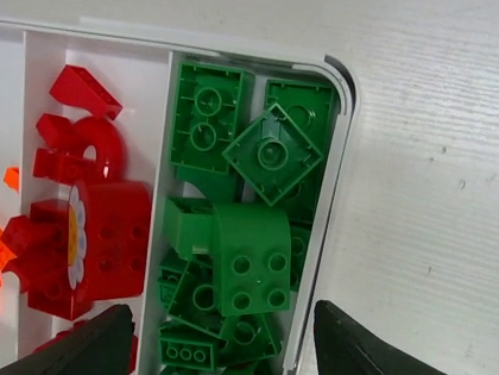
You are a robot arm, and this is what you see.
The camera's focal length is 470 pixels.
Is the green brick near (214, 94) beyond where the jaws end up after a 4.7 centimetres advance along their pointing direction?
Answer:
yes
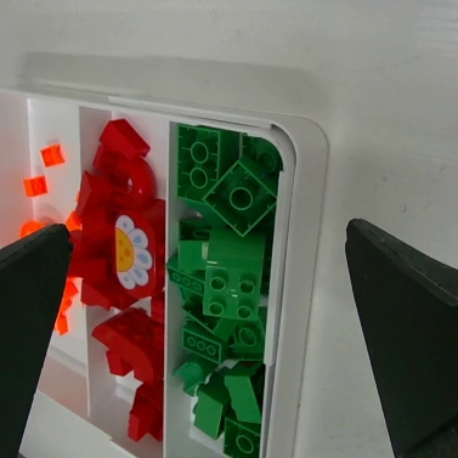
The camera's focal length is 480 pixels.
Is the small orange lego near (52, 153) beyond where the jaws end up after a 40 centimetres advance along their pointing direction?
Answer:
no
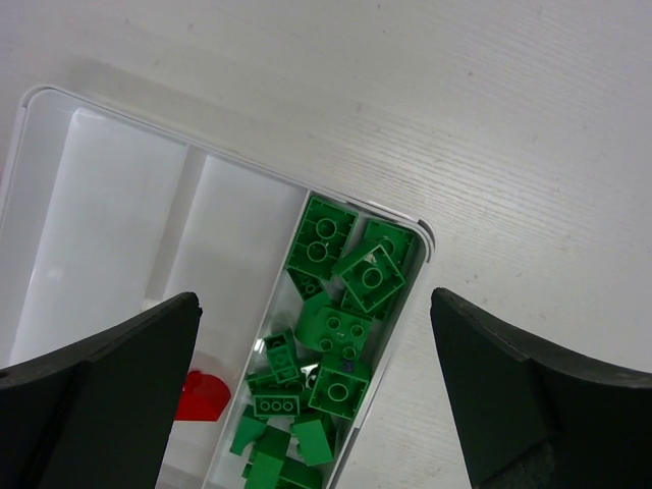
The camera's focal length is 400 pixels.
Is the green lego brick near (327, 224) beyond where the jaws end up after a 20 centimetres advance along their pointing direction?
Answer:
no
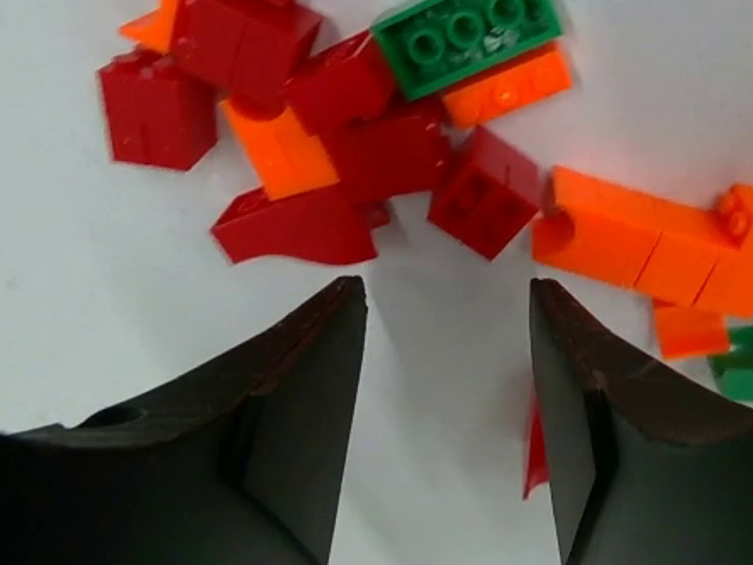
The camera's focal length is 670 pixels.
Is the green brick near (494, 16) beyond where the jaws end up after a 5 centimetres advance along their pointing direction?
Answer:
no
